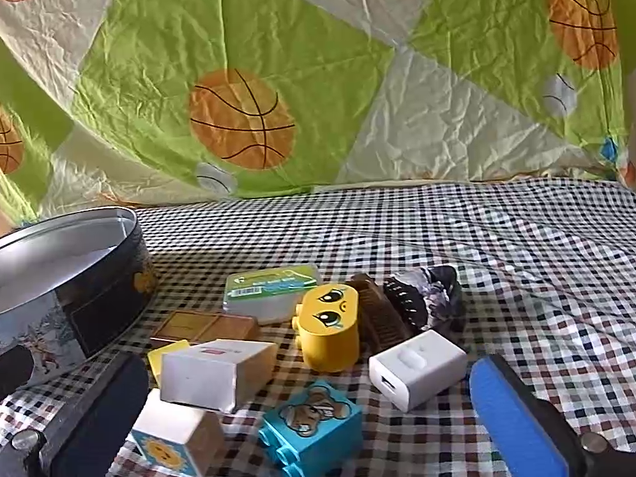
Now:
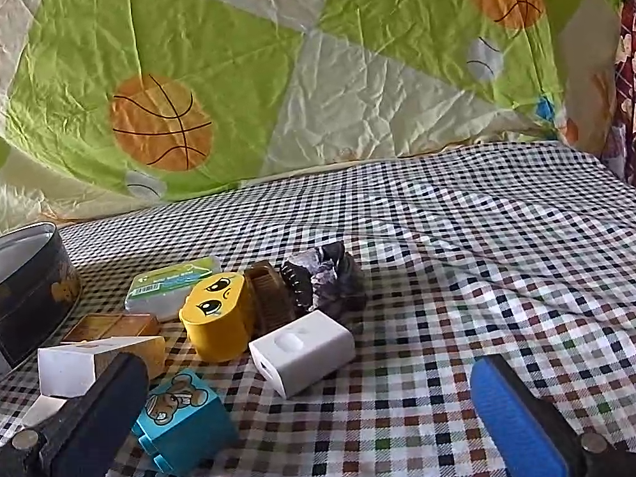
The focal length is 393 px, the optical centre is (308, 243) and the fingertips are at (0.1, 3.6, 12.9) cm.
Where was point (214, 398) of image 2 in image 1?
[357, 412]
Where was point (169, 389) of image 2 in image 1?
[306, 401]
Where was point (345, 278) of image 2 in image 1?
[454, 301]
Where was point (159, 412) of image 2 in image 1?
[300, 424]
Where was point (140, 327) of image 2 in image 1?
[244, 331]
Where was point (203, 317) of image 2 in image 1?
[324, 328]
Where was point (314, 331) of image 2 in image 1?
[432, 350]
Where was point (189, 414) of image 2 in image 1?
[334, 427]
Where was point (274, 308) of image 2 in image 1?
[383, 323]
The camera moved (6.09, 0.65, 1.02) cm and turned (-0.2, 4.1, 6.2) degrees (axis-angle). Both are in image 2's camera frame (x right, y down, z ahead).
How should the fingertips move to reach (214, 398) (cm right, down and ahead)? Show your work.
Same point in image 1: (357, 412)
Lens distortion: too large to triangulate
Depth by eye ≈ 16.2 cm
Right of the camera ≈ -4.2 cm
Down from the camera ≈ 6.9 cm
Offset = (right, down, depth) − fingertips = (-4.2, 6.9, 16.2) − (0.1, 3.6, 12.9) = (-4.3, 3.3, 3.3) cm
Between the fingers? no
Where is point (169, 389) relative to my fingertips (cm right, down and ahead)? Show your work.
Same point in image 1: (306, 401)
Lens distortion: too large to triangulate
Depth by eye ≈ 17.1 cm
Right of the camera ≈ -6.6 cm
Down from the camera ≈ 7.0 cm
Offset = (right, down, depth) − fingertips = (-6.6, 7.0, 17.1) − (0.1, 3.6, 12.9) = (-6.7, 3.4, 4.2) cm
Between the fingers? no
